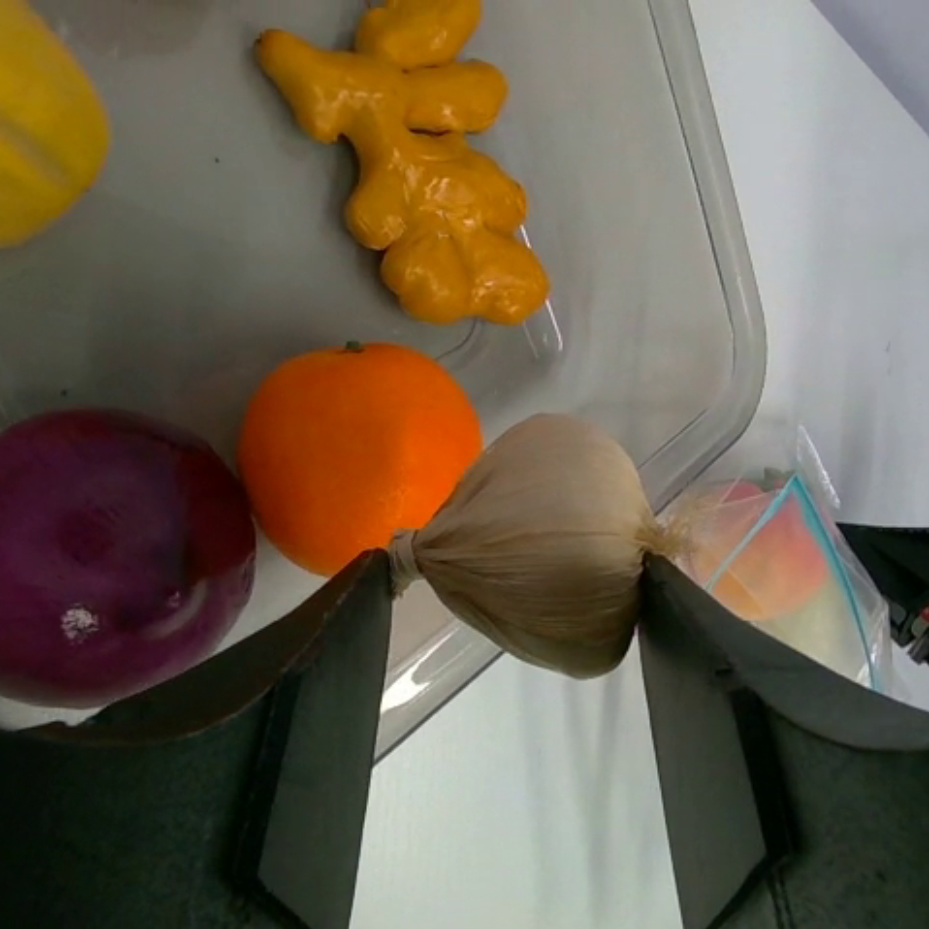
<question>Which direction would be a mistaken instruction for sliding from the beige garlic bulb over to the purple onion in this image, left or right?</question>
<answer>Right</answer>
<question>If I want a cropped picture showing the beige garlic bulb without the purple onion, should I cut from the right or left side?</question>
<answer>Left</answer>
